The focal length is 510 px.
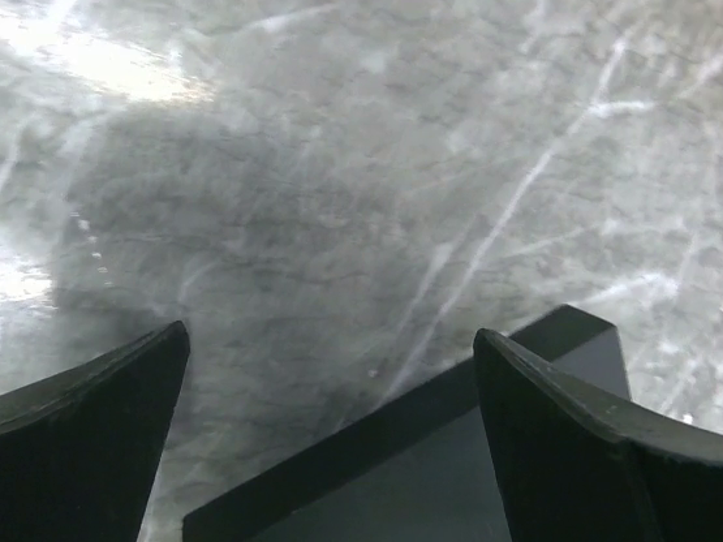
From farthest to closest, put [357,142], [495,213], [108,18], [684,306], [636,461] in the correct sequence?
[684,306] > [495,213] > [357,142] > [108,18] > [636,461]

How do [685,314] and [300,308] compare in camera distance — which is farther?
[685,314]

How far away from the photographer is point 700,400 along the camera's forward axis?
240 millimetres

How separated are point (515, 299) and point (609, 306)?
0.151 ft

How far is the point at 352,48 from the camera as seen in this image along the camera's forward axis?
150mm

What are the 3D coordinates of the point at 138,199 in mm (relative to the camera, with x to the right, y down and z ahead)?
(-62, -20, 140)

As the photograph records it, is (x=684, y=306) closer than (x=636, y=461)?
No

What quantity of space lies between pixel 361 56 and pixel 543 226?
0.292 ft

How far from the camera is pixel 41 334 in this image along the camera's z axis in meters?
0.139

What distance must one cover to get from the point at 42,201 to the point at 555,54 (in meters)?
0.165

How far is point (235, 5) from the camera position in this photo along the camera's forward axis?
0.137 metres

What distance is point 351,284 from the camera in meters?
0.167

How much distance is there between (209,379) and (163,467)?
1.27 inches

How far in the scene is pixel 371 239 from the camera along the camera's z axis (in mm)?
166

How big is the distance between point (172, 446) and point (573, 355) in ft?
0.450

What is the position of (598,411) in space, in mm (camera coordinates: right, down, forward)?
(40, 24, 86)

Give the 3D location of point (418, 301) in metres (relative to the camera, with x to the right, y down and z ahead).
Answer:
(0.020, 0.011, 0.177)

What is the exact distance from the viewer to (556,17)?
17.0 cm

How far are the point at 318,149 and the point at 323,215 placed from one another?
2.0cm

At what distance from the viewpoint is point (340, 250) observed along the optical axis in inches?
6.42

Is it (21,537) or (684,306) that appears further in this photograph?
(684,306)

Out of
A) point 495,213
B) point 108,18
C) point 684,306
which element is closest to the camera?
point 108,18

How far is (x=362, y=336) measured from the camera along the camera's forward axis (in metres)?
0.173
